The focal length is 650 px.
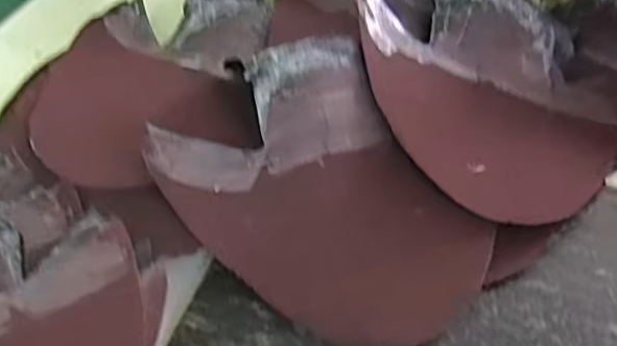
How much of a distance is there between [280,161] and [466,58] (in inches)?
6.34

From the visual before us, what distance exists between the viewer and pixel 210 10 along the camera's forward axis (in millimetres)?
489

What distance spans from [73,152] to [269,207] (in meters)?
0.12

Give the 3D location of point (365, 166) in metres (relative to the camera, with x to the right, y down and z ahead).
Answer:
(0.035, -0.004, 0.391)

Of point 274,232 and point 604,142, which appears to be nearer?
point 274,232

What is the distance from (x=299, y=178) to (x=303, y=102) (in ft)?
0.15

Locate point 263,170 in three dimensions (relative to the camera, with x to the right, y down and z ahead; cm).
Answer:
(-2.6, -0.2, 38.1)

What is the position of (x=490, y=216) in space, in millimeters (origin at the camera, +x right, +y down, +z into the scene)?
(106, 25, 375)

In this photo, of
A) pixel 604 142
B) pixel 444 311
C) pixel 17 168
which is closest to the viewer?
pixel 444 311

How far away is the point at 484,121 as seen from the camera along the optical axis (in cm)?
42.4

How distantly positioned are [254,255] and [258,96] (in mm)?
96

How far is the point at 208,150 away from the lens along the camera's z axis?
14.89 inches

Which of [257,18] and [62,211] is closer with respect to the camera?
[62,211]

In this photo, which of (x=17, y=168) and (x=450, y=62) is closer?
(x=17, y=168)

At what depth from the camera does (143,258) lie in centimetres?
34.0

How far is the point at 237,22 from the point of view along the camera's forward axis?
18.96 inches

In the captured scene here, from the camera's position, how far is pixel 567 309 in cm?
35.7

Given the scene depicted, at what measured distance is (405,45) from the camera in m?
0.44

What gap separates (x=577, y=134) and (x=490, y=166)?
8.9cm

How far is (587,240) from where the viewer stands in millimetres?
390

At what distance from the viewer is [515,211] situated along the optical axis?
15.04 inches

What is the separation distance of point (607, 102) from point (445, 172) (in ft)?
0.57

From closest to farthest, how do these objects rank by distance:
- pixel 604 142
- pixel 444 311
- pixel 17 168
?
1. pixel 444 311
2. pixel 17 168
3. pixel 604 142
